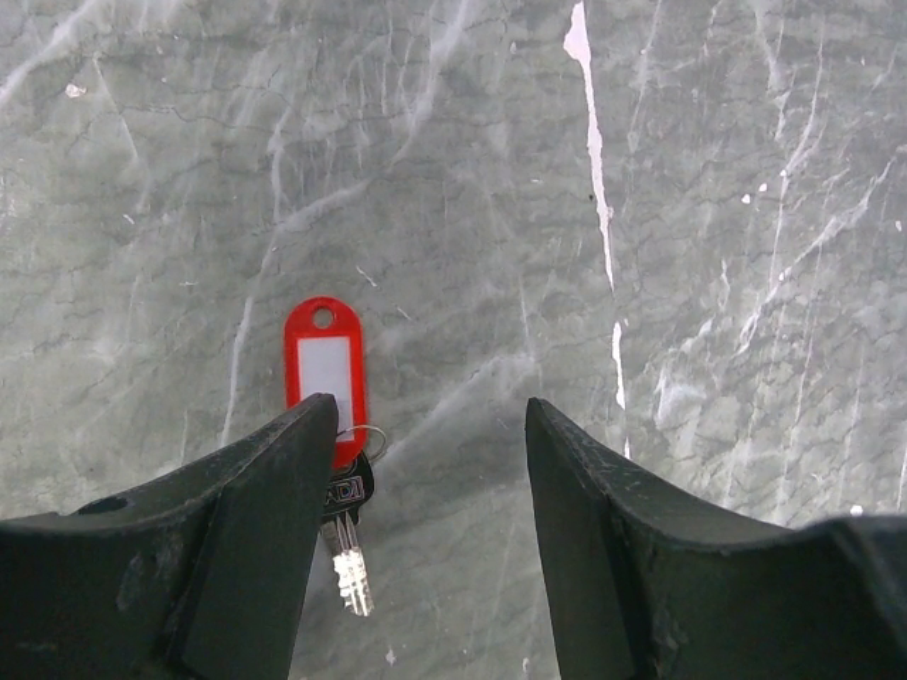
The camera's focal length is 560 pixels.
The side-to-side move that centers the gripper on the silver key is 34 mm left.
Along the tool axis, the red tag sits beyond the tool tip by 22 mm.
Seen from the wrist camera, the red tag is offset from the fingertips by 38 mm left.
